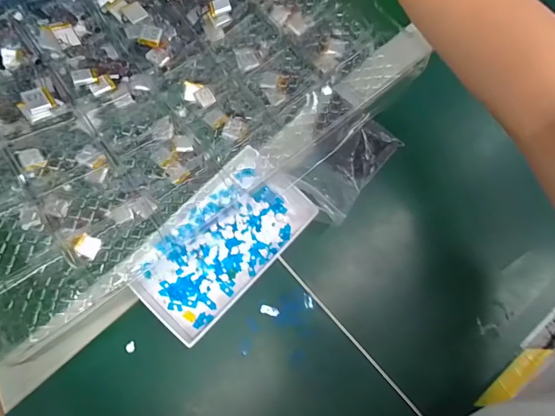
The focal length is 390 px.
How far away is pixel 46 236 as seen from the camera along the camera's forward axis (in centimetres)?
31.9

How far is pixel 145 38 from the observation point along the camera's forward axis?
0.40 meters

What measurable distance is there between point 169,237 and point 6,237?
0.13m

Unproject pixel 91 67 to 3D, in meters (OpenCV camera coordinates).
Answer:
(-0.184, -0.139, 0.382)

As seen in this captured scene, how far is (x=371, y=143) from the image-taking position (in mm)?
392

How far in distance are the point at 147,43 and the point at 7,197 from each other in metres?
0.20

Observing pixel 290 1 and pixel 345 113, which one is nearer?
pixel 345 113

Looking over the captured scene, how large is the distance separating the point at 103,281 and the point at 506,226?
375 millimetres

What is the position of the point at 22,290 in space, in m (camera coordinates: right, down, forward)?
(-0.200, 0.064, 0.302)

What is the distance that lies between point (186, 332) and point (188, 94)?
25.2 centimetres

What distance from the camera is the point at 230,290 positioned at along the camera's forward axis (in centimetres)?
37.7

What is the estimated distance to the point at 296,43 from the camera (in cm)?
39.4

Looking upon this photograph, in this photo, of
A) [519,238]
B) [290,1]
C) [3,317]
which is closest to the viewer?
[3,317]

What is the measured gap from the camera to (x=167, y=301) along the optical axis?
37.3cm

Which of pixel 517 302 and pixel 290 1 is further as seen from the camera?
pixel 290 1

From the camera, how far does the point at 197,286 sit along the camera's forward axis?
1.237 feet

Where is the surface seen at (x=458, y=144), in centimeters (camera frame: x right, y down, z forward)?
(18.5, -6.5, 39.5)

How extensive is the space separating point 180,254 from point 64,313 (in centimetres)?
11.3

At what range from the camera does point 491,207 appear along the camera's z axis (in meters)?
0.39

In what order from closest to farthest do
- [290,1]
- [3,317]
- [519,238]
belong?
[3,317]
[519,238]
[290,1]

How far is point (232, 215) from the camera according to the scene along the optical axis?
1.282ft

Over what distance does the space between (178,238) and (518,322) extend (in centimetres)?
34.0
